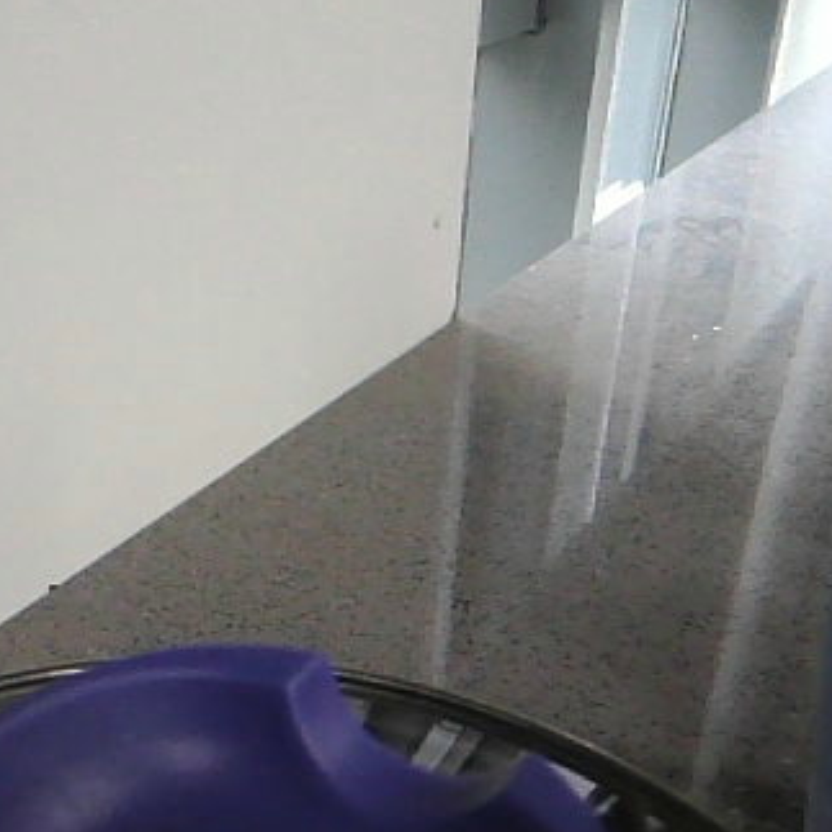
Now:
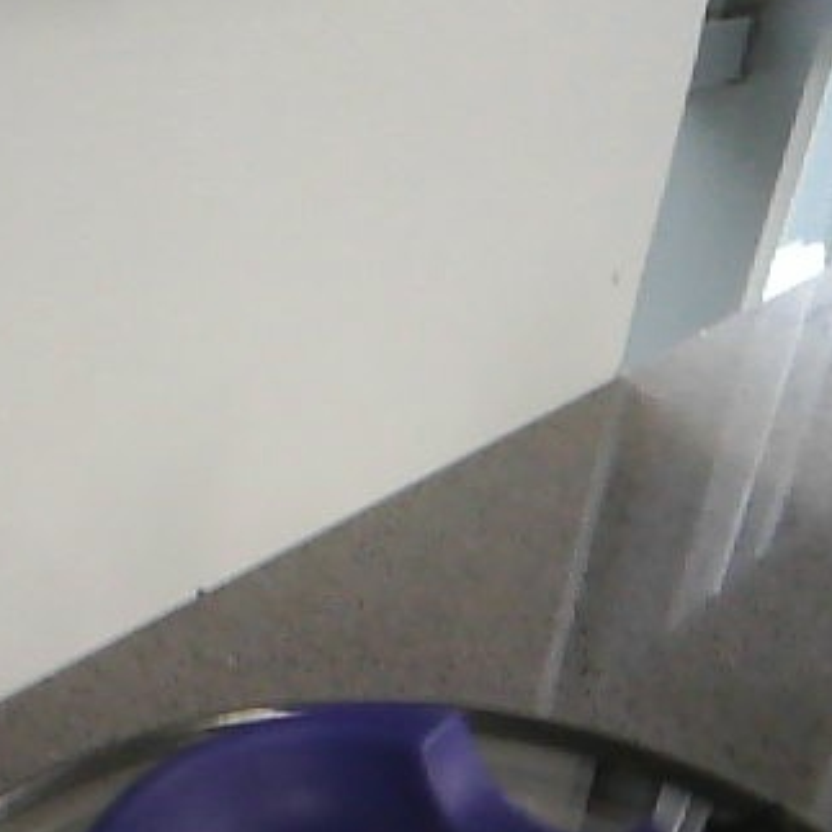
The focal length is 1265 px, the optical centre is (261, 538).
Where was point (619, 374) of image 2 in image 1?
[455, 317]
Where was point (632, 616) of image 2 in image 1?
[498, 545]
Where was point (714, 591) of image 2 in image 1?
[588, 510]
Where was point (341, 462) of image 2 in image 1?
[182, 434]
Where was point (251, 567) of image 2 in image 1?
[104, 556]
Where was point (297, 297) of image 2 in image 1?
[103, 263]
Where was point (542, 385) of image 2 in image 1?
[379, 334]
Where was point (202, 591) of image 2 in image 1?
[53, 586]
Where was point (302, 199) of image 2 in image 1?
[90, 158]
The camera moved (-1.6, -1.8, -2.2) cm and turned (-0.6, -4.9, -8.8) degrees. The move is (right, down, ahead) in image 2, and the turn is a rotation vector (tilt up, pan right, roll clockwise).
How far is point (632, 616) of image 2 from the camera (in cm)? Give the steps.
Same point in image 1: (498, 545)
Lens distortion: small
Without the rotation = (498, 545) rotated by (0.6, 4.9, 8.8) degrees = (609, 577)
Shift in y = 577 - 616 = -39 px
Pixels from centre = 577 - 538 = 39 px
Depth = (focal length * move down - pixels from centre * move ahead) / shift = (1265 * (-1.8) - 39 * (-2.2)) / (-39) = (-2277 - (-85.8)) / (-39) = -2191.2 / (-39) = 56.2 cm
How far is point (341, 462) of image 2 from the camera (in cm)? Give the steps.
Same point in image 1: (182, 434)
Lens distortion: small
Without the rotation = (182, 434) rotated by (0.6, 4.9, 8.8) degrees = (308, 418)
Shift in y = 418 - 462 = -44 px
Pixels from centre = 418 - 538 = -120 px
Depth = (focal length * move down - pixels from centre * move ahead) / shift = (1265 * (-1.8) - (-120) * (-2.2)) / (-44) = (-2277 - 264) / (-44) = -2541 / (-44) = 57.8 cm
